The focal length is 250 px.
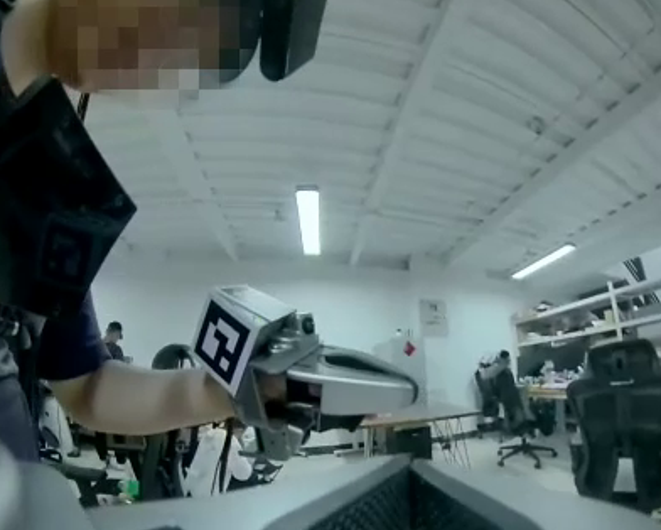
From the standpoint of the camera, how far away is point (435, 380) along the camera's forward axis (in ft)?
10.531

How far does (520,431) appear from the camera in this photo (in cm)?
170.6

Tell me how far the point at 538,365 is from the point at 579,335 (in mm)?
878

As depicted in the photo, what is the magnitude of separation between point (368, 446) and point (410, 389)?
8.111 feet

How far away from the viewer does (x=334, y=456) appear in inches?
106.24

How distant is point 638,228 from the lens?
1.863 metres

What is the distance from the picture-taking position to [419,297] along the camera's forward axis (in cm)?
370.5

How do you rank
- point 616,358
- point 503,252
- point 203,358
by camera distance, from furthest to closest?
point 503,252
point 616,358
point 203,358

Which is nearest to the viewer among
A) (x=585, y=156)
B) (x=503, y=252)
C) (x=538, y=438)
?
(x=585, y=156)

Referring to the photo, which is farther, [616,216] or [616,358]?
[616,216]

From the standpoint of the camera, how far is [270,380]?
0.193 meters

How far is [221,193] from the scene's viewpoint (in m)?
2.855

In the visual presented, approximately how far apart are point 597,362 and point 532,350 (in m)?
3.406

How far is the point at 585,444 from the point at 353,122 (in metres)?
2.565

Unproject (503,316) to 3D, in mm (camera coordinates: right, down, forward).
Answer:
(2946, 797, 3642)

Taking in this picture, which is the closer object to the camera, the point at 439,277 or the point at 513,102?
the point at 513,102

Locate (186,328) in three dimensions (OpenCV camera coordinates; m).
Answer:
(-2.085, 0.798, 3.539)

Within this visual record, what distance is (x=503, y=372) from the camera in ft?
6.560

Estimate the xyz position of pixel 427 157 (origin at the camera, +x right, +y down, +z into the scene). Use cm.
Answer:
(82.4, -101.2, 220.3)

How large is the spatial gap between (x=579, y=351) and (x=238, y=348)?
3691 mm

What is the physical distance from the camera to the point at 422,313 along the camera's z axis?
3.611 m

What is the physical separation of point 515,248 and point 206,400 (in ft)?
14.270

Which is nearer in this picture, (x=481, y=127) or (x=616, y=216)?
(x=481, y=127)
